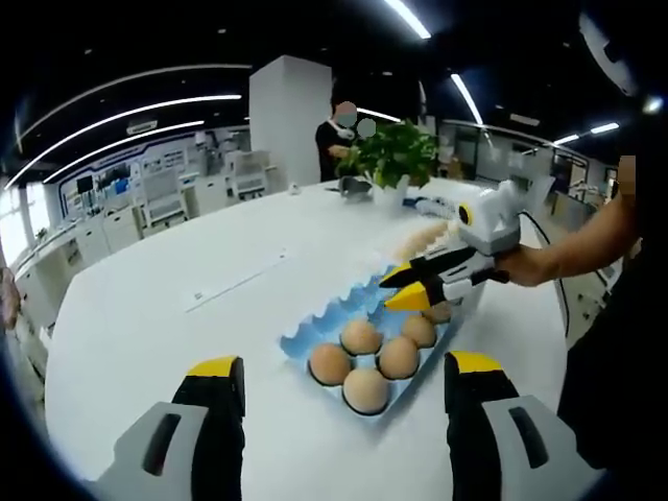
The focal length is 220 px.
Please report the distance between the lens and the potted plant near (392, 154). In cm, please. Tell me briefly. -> Estimated at 63.6 centimeters.
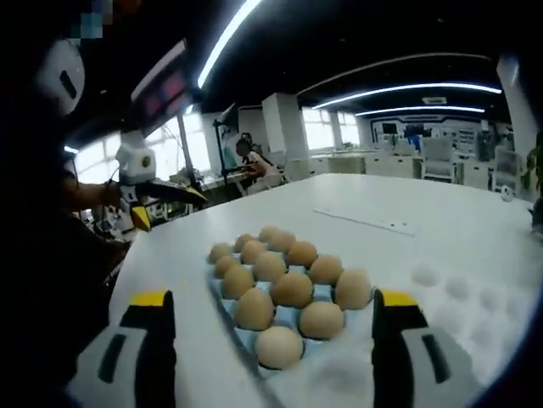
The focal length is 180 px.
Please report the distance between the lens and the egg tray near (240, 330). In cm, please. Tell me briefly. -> Estimated at 13.5 centimeters.
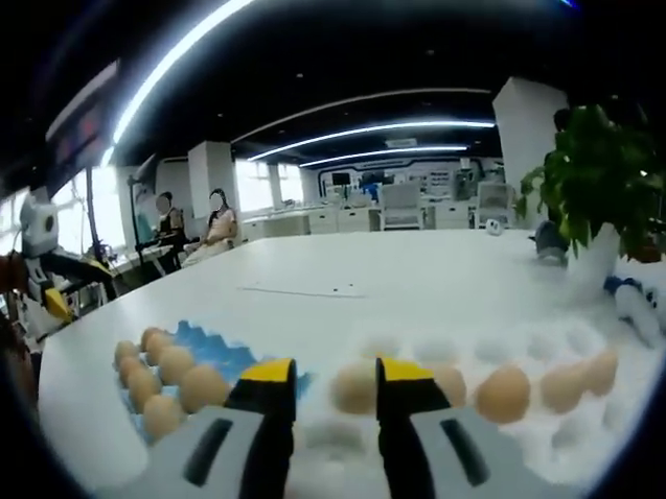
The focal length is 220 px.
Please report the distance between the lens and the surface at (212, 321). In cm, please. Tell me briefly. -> Estimated at 30.7 centimeters.
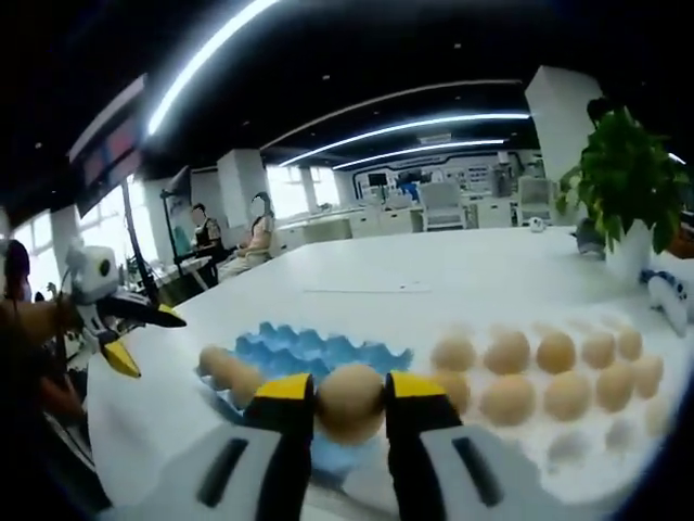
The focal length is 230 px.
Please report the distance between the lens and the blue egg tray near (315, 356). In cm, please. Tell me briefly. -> Estimated at 21.0 centimeters.
